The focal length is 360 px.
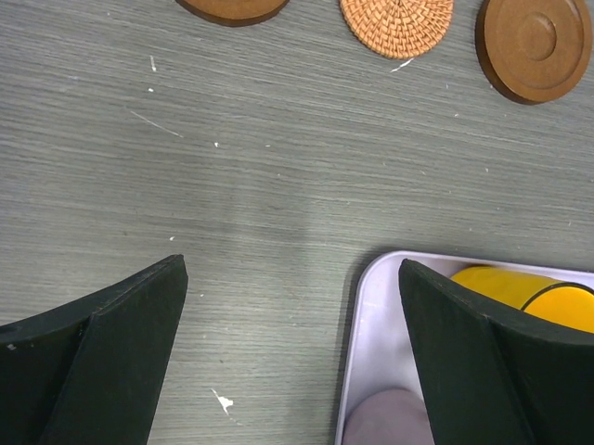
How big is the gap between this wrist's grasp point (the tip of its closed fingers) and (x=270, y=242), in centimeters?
11.9

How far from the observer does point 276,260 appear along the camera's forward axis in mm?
269

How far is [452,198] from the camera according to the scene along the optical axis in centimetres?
30.0

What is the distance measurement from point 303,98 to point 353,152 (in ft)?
0.180

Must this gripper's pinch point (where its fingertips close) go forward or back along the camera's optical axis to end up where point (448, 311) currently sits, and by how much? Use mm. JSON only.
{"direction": "back", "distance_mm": 48}

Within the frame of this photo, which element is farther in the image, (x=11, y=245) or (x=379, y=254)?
(x=379, y=254)

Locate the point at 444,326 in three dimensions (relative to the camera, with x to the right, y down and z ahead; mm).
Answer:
(42, 30, 104)

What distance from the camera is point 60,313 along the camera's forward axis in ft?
0.282

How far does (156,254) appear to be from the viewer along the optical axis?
0.249 meters

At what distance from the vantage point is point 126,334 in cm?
9.7

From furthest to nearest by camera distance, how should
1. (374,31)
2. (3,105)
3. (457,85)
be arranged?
(457,85) → (374,31) → (3,105)

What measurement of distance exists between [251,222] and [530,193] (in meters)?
0.246

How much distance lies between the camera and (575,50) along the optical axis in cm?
31.0

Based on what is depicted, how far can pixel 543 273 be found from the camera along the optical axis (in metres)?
0.319

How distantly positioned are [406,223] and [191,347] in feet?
0.619

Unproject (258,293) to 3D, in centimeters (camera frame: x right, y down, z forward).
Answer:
(-2.9, 5.1, 26.7)

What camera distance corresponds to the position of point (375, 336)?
28.6cm

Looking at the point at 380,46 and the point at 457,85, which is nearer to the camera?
the point at 380,46

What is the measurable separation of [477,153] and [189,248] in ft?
0.802

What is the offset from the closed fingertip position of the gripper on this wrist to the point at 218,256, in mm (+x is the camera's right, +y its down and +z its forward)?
(-54, 6, 110)

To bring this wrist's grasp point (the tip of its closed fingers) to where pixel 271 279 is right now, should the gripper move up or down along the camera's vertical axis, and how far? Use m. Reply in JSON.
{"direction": "down", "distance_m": 0.024}

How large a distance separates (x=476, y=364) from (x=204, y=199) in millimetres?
207

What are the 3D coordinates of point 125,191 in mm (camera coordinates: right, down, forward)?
(-115, -22, 243)

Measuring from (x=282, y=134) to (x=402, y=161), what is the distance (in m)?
0.098

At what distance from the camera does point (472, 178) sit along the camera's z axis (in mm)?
304

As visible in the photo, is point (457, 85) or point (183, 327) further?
point (457, 85)

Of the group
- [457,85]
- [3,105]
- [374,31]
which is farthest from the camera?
[457,85]
